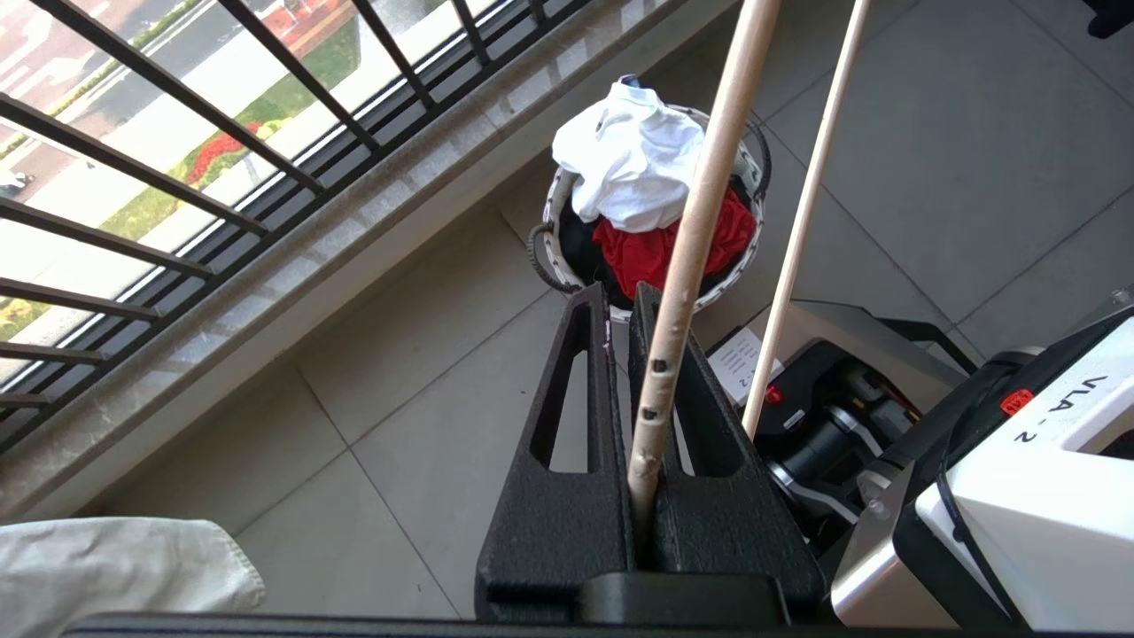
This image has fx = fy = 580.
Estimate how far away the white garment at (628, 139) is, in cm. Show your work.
Actual span ≈ 21.4 cm
Endpoints: (607, 217), (642, 89)
Span in pixels = √((642 − 607)² + (217 − 89)²) = 133 px
Depth = focal length × actual span ÷ span in pixels = 580 × 21.4 ÷ 133 = 93.3 cm
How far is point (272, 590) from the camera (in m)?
1.27
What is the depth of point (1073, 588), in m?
0.28
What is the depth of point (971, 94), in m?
1.25
